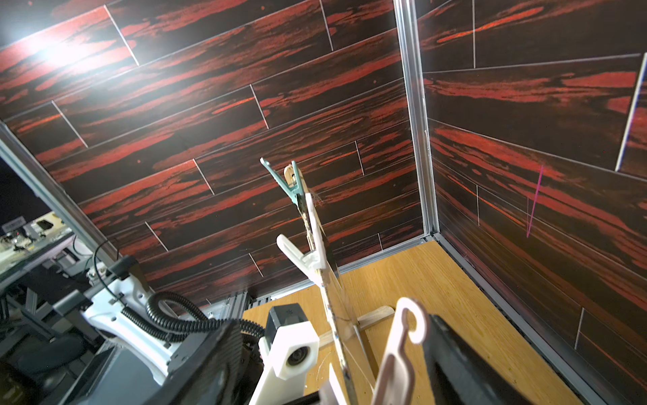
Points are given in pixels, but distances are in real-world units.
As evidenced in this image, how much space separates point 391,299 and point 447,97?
51.4 centimetres

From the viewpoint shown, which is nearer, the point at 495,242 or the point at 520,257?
the point at 520,257

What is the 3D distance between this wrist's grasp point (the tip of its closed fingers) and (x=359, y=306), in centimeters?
62.3

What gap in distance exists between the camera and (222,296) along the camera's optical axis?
2.874ft

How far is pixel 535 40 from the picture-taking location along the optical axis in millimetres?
299

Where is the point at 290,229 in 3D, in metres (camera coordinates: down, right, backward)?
(0.095, -0.130, -0.795)

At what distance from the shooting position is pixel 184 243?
0.760 metres

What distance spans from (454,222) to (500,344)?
12.31 inches

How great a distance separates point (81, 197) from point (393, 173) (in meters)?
0.945

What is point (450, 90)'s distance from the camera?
1.675 feet

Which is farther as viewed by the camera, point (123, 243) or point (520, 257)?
point (123, 243)

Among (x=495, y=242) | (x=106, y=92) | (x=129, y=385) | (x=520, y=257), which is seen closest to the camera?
(x=520, y=257)

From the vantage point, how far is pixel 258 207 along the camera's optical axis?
0.743 metres

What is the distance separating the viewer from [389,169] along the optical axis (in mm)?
752

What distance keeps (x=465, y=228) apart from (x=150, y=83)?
91.2cm

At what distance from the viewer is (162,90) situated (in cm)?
57.7

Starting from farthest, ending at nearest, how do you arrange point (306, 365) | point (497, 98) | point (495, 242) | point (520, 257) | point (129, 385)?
point (129, 385) > point (495, 242) > point (520, 257) > point (497, 98) > point (306, 365)

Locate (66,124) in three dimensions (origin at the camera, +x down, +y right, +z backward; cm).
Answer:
(-18.2, -66.8, -57.9)

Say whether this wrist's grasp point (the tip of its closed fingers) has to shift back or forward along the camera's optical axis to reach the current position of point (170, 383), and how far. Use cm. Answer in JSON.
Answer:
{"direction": "back", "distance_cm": 3.2}

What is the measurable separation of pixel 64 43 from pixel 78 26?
4.9cm

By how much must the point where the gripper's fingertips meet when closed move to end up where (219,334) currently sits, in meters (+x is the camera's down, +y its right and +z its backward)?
(-0.005, -0.040, 0.013)

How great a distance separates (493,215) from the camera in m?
0.499

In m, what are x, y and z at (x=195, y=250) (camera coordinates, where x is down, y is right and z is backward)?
(0.159, -0.452, -0.777)

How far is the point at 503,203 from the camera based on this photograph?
0.457 metres

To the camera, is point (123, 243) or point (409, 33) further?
point (123, 243)

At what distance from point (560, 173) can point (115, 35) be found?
0.906m

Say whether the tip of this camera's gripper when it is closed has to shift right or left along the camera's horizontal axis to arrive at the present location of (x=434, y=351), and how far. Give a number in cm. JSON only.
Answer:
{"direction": "right", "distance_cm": 3.5}
